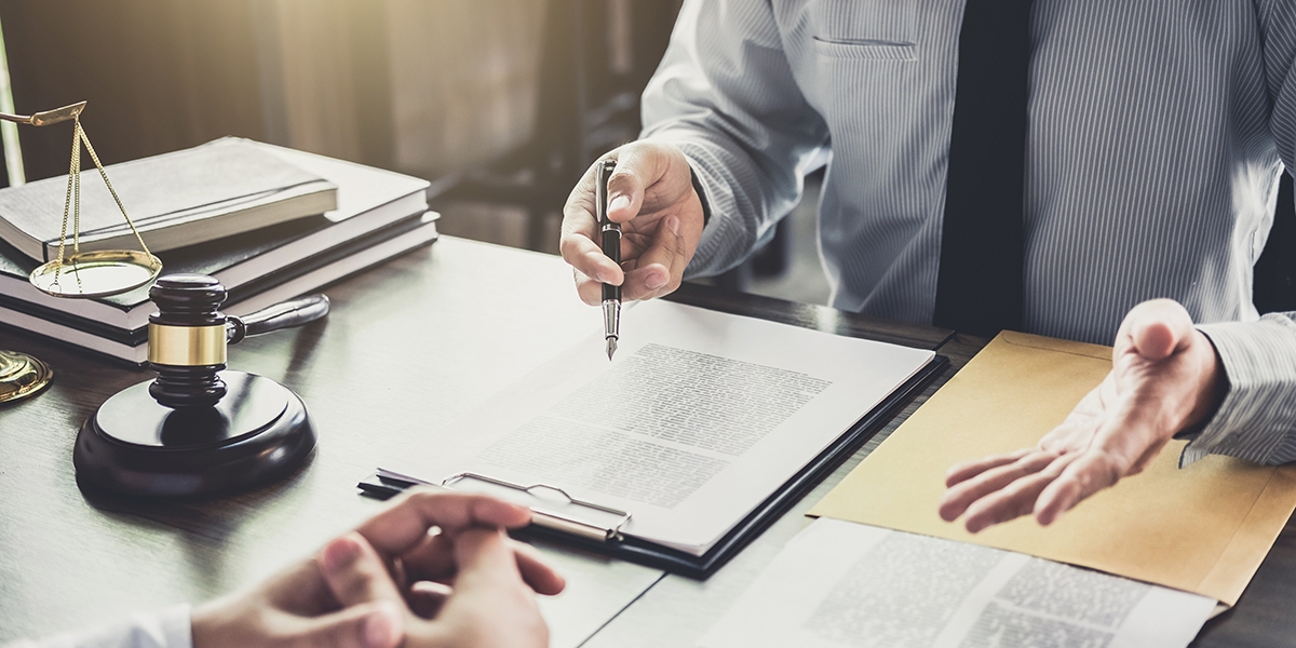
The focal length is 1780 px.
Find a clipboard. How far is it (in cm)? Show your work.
Location: (673, 557)
Edges: (367, 495), (947, 365)
Size in pixels = sqrt((947 - 367)^2 + (495 - 365)^2) = 594 px
Real size: about 33.6 cm
Distance = focal length * real size / size in pixels = 1780 * 33.6 / 594 = 100.7 cm
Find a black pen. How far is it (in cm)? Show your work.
Location: (609, 251)
Edges: (604, 160), (609, 359)
Size in pixels = sqrt((609 - 604)^2 + (359 - 160)^2) = 199 px
Real size: about 13.5 cm
Distance = focal length * real size / size in pixels = 1780 * 13.5 / 199 = 120.8 cm
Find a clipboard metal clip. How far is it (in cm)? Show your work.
Location: (553, 514)
Edges: (451, 474), (623, 536)
Size in pixels = sqrt((623 - 451)^2 + (536 - 474)^2) = 183 px
Real size: about 10.3 cm
Distance = focal length * real size / size in pixels = 1780 * 10.3 / 183 = 100.2 cm
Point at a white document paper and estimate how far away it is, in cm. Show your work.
Location: (667, 421)
Edges: (380, 472), (932, 355)
Size in pixels = sqrt((932 - 380)^2 + (472 - 355)^2) = 564 px
Real size: about 35.3 cm
Distance = focal length * real size / size in pixels = 1780 * 35.3 / 564 = 111.4 cm
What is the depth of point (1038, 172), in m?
1.350
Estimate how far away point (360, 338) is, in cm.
127.8
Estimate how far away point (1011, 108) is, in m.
1.304
